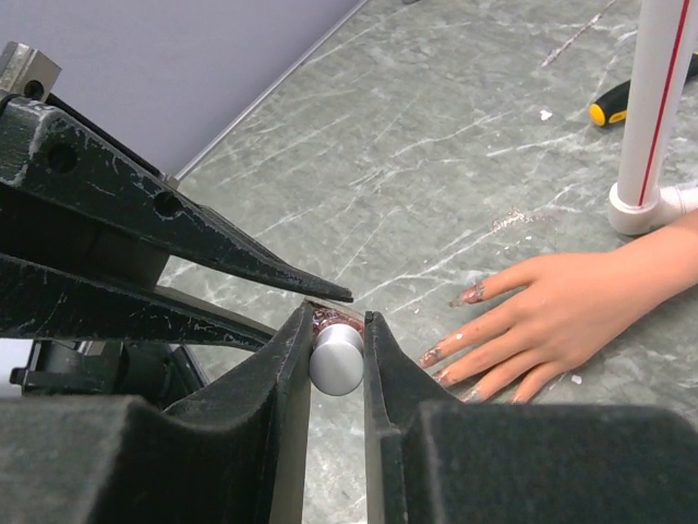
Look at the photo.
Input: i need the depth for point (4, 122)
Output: Roughly 112 millimeters.
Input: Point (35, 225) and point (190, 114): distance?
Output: Around 588 millimeters.
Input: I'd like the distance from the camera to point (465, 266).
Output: 432 millimeters.
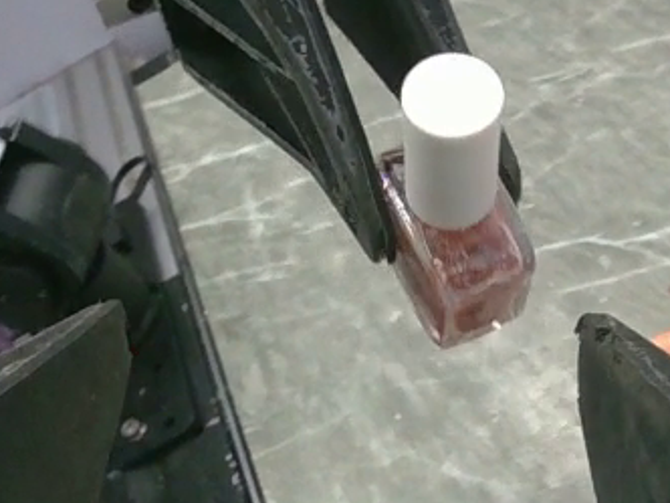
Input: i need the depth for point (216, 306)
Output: Roughly 551 millimeters.
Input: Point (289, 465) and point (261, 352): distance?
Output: Around 75 millimeters.
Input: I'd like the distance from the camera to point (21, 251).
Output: 441 millimeters.
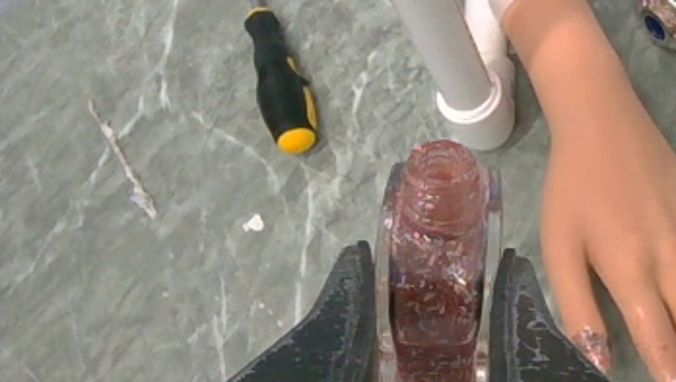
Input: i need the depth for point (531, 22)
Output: Roughly 409 millimeters.
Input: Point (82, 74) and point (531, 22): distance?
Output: Around 313 millimeters.
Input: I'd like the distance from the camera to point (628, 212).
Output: 363 millimeters.
